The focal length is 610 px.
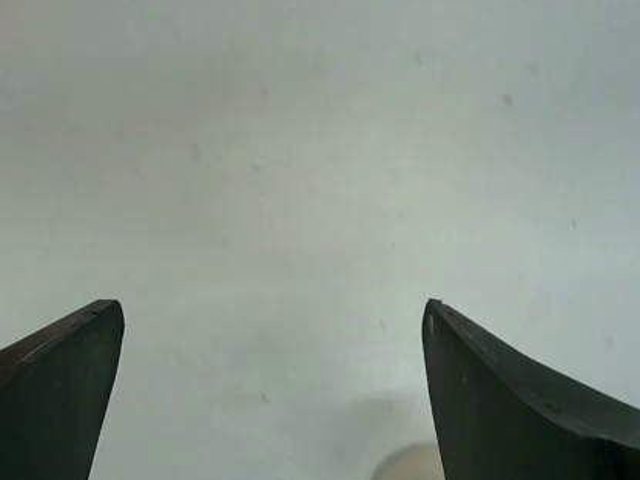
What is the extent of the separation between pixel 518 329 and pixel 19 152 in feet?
0.911

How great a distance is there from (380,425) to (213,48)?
21.5 cm

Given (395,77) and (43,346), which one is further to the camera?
(395,77)

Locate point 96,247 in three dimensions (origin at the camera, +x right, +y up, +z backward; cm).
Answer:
(-11.6, -0.4, -30.8)

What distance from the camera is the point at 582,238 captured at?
32.7 cm

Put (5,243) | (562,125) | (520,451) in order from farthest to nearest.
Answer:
(562,125) > (5,243) > (520,451)

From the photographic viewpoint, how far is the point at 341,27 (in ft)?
1.033

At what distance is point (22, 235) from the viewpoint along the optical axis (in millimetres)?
305

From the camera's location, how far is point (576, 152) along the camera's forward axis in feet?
1.068

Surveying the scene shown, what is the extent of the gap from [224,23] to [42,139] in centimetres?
11.1

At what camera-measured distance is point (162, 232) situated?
310mm

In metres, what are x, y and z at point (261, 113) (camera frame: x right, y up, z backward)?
(-0.031, 0.065, -0.313)

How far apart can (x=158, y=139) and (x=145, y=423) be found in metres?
0.148

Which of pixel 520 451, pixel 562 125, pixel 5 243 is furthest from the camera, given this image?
pixel 562 125

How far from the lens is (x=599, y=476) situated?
6.7 cm

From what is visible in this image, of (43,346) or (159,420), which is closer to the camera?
(43,346)

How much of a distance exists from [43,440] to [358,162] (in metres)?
0.237

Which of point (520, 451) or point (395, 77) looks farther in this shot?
point (395, 77)

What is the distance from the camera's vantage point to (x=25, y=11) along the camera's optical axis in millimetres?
303

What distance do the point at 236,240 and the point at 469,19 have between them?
0.168m

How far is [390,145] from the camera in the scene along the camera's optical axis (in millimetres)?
318

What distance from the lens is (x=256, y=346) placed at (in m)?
0.315

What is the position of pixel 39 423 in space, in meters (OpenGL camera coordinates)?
(-0.049, -0.032, -0.102)
